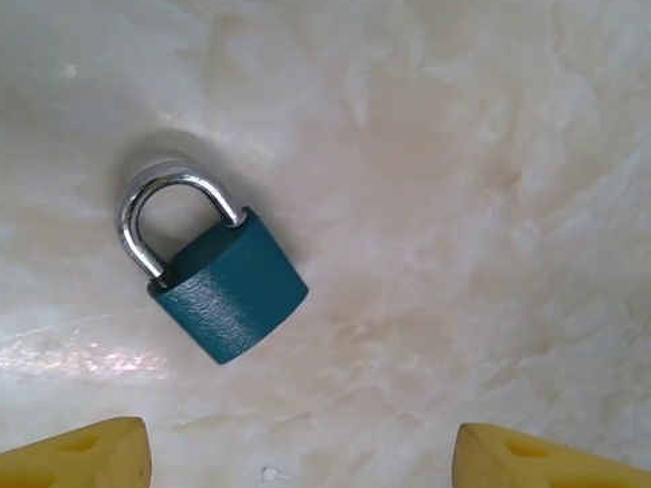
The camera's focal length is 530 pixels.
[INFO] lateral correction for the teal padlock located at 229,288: Left.
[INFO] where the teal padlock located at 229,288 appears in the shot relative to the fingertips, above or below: Above.
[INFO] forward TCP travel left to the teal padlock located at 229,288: 5.9cm.
